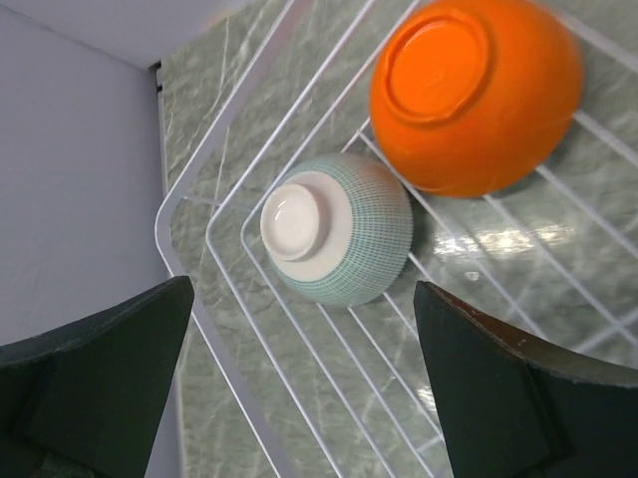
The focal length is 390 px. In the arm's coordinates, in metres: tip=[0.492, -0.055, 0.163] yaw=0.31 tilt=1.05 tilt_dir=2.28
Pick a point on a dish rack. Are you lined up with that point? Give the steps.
Dish rack: pixel (539, 241)
Going straight down, the gripper lands at: (429, 276)
Error right in the image ≈ 0.068 m
Error up in the image ≈ 0.023 m
Image right, in the arm's axes = (cos(yaw), sin(yaw)) = (cos(0.31), sin(0.31)) = (0.952, 0.305)
Image up, in the arm's axes = (-sin(yaw), cos(yaw)) = (-0.305, 0.952)
Move = error right × image right + error up × image up = 0.068 × (0.952, 0.305) + 0.023 × (-0.305, 0.952) = (0.058, 0.043) m
New position = tip + move = (0.492, -0.055) + (0.058, 0.043) = (0.550, -0.012) m
Length of the move = √(0.058² + 0.043²) = 0.072 m
Lined up (within 0.02 m)? 0.072 ≥ 0.02, so no
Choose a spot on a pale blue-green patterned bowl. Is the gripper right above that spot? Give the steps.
Pale blue-green patterned bowl: pixel (349, 204)
Going straight down, the gripper lands at: (429, 276)
Error right in the image ≈ -0.028 m
Error up in the image ≈ 0.045 m
Image right, in the arm's axes = (cos(yaw), sin(yaw)) = (cos(0.31), sin(0.31)) = (0.952, 0.305)
Image up, in the arm's axes = (-sin(yaw), cos(yaw)) = (-0.305, 0.952)
Move = error right × image right + error up × image up = -0.028 × (0.952, 0.305) + 0.045 × (-0.305, 0.952) = (-0.040, 0.034) m
New position = tip + move = (0.492, -0.055) + (-0.040, 0.034) = (0.452, -0.021) m
Length of the move = √((-0.040)² + 0.034²) = 0.052 m
Lined up (within 0.02 m)? 0.052 ≥ 0.02, so no
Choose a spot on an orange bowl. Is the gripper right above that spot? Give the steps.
Orange bowl: pixel (477, 87)
Going straight down, the gripper lands at: (429, 276)
Error right in the image ≈ 0.051 m
Error up in the image ≈ 0.091 m
Image right, in the arm's axes = (cos(yaw), sin(yaw)) = (cos(0.31), sin(0.31)) = (0.952, 0.305)
Image up, in the arm's axes = (-sin(yaw), cos(yaw)) = (-0.305, 0.952)
Move = error right × image right + error up × image up = 0.051 × (0.952, 0.305) + 0.091 × (-0.305, 0.952) = (0.021, 0.102) m
New position = tip + move = (0.492, -0.055) + (0.021, 0.102) = (0.513, 0.047) m
Length of the move = √(0.021² + 0.102²) = 0.104 m
Lined up (within 0.02 m)? 0.104 ≥ 0.02, so no
